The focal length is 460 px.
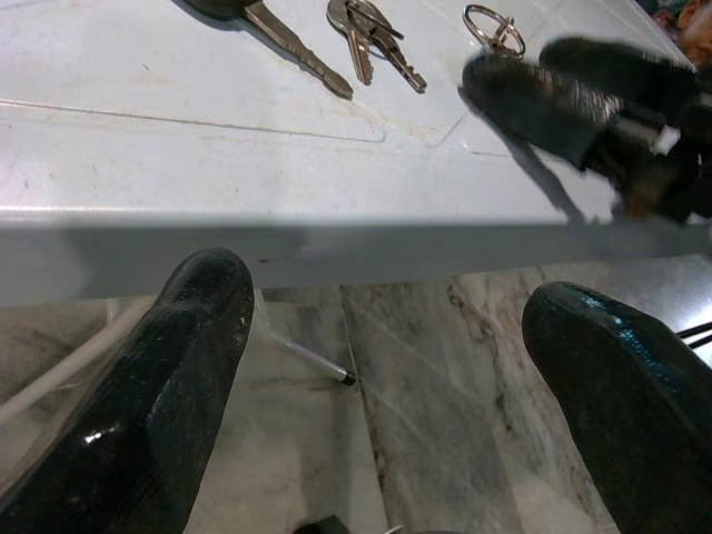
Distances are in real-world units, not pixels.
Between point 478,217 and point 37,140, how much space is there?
132mm

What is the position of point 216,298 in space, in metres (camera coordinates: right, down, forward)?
(-0.026, 0.005, 0.081)

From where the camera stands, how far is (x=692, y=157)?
0.580ft

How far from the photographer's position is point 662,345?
0.069m

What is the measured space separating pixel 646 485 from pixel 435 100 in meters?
0.161

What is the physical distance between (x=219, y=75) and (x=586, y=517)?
1211mm

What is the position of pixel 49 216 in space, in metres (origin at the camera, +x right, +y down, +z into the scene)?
(-0.068, -0.011, 0.099)

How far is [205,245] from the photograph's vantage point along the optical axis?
0.121m

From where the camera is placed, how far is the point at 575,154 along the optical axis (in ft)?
0.629

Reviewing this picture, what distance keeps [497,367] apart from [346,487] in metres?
0.484

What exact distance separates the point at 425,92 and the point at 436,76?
1.7 centimetres

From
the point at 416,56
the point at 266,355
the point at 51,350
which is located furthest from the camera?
the point at 266,355

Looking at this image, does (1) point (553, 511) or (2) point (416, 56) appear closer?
(2) point (416, 56)

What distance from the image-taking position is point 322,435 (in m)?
0.867

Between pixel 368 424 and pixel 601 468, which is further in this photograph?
pixel 368 424

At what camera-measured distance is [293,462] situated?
0.830m

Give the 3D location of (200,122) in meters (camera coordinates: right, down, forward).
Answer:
(-0.045, -0.041, 0.129)

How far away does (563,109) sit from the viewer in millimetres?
184

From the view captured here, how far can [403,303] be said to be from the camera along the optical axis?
1081mm

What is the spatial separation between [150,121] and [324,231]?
2.20 inches

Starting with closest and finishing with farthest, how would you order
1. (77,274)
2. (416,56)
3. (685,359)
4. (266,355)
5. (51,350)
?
1. (685,359)
2. (77,274)
3. (416,56)
4. (51,350)
5. (266,355)

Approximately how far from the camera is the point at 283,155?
0.137 meters

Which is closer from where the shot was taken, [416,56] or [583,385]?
[583,385]
